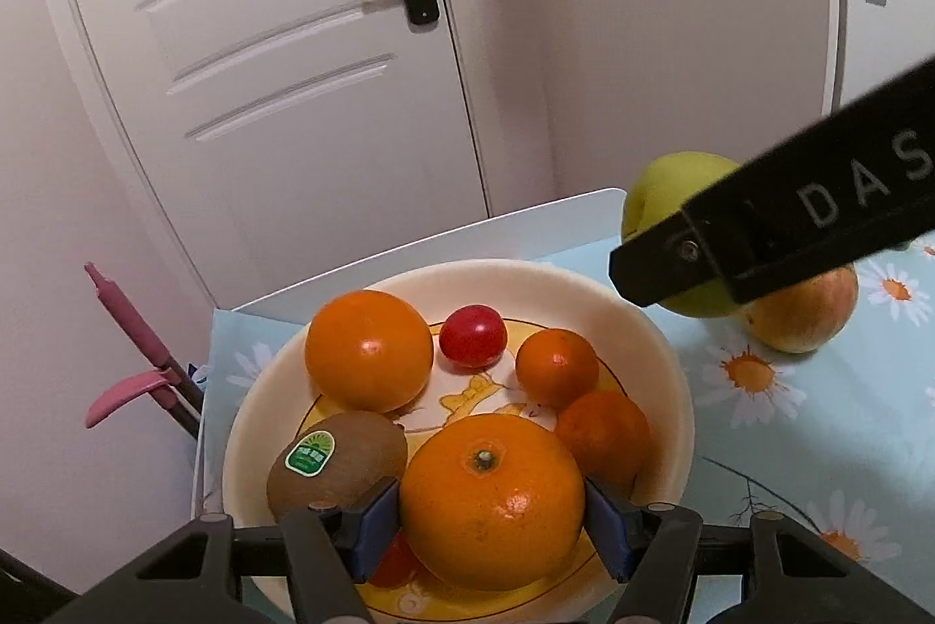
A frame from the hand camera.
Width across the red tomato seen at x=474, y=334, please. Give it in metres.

approx. 0.033m

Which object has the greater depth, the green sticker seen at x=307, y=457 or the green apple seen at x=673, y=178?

the green sticker

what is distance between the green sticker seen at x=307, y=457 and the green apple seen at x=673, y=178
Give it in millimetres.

approx. 159mm

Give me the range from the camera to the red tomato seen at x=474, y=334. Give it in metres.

approx. 0.235m

